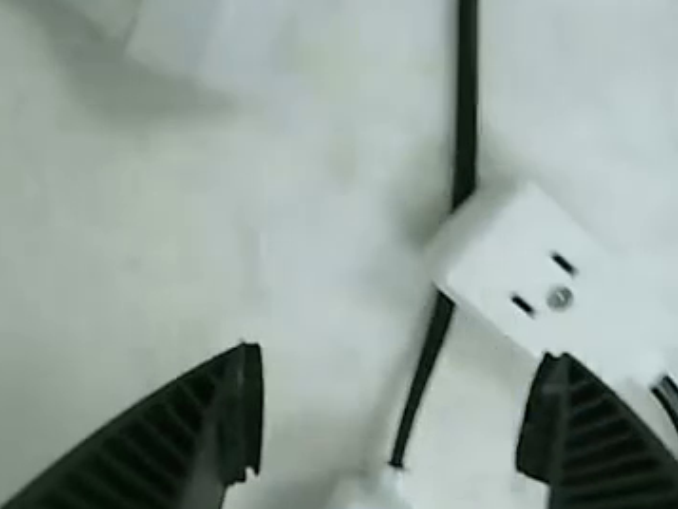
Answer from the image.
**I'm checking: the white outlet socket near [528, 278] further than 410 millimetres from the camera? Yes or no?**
No.

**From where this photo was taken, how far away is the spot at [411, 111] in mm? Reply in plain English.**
200 millimetres or so.

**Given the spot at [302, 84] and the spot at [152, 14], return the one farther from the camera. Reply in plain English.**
The spot at [302, 84] is more distant.

